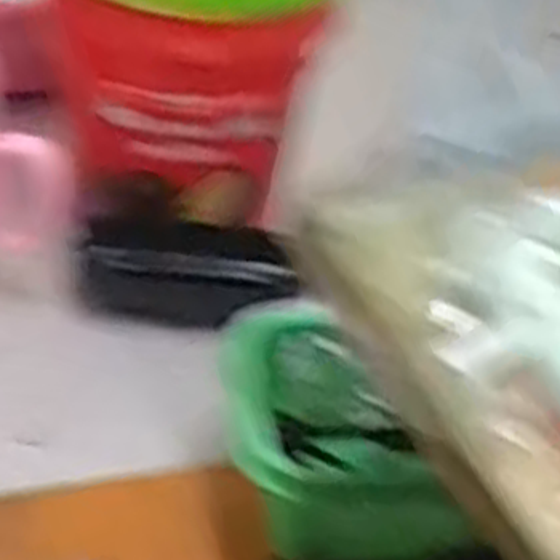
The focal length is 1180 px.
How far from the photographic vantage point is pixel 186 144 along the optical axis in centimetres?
53.9

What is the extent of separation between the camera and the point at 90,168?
1.799 ft

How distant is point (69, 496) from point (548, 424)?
0.702ft

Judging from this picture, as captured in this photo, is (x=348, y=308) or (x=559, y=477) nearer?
(x=559, y=477)

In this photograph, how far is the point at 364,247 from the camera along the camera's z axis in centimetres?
35.6

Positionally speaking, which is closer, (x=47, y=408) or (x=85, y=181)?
(x=47, y=408)

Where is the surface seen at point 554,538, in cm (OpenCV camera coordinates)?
(6.2, 5.8, 26.4)

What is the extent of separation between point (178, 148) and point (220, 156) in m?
0.020

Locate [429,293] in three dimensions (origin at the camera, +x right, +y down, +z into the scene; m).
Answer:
(0.041, 0.004, 0.326)

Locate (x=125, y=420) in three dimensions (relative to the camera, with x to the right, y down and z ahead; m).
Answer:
(-0.064, 0.057, 0.482)

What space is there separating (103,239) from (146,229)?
0.81 inches

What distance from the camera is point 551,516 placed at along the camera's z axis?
0.881 ft

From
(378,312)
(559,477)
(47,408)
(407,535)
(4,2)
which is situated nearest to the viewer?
(559,477)

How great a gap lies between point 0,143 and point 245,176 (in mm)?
117

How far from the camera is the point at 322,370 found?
459mm

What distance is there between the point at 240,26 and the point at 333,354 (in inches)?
6.08

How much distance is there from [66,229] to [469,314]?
10.83 inches

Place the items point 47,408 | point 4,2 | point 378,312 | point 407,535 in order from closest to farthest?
point 378,312 < point 407,535 < point 47,408 < point 4,2

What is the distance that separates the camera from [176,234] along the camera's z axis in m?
0.562

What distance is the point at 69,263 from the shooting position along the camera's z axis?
1.803ft

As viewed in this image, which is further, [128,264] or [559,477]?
[128,264]

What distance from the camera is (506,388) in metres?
0.299

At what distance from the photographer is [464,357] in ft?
1.009
